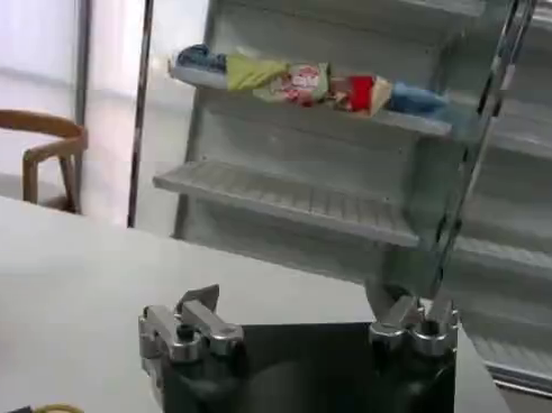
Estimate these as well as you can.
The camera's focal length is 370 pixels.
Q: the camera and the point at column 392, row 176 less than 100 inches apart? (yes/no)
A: yes
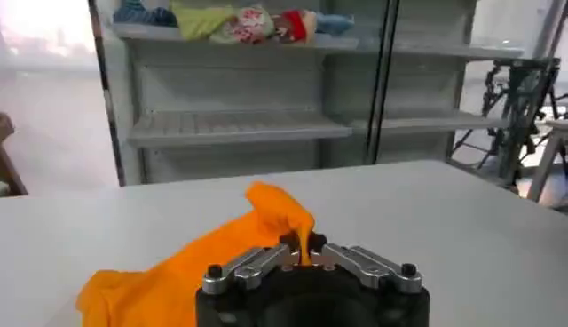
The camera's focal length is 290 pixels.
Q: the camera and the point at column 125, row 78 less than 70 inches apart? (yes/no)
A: yes
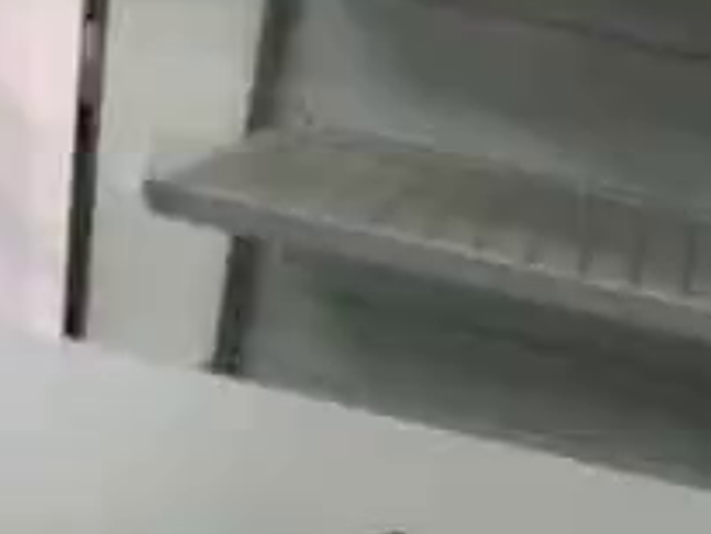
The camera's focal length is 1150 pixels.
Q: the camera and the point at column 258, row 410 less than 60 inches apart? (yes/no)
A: yes
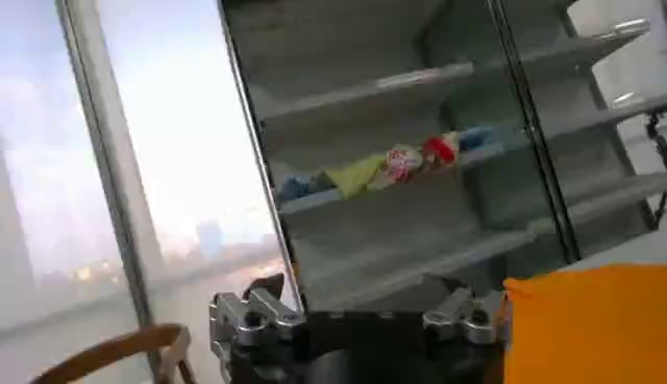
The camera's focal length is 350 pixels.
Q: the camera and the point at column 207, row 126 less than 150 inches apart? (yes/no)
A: yes
